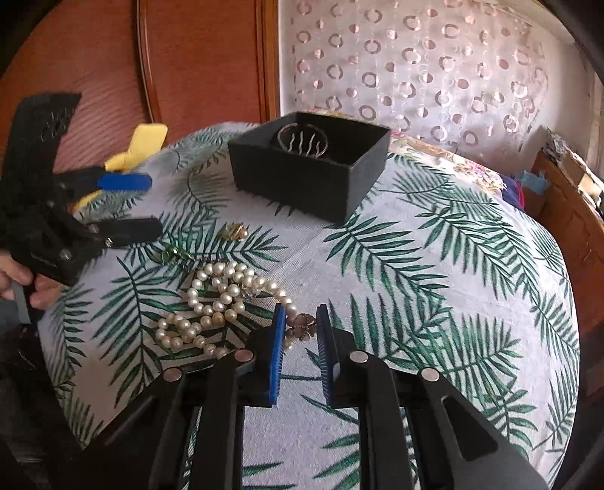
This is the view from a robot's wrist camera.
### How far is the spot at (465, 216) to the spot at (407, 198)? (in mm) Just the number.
72

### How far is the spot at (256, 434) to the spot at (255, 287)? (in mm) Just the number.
91

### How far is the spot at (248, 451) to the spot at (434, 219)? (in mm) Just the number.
242

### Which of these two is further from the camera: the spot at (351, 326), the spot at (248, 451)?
spot at (351, 326)

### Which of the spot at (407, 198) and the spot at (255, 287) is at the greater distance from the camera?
spot at (407, 198)

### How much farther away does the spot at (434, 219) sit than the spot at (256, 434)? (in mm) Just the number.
109

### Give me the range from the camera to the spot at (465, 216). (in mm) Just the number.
207

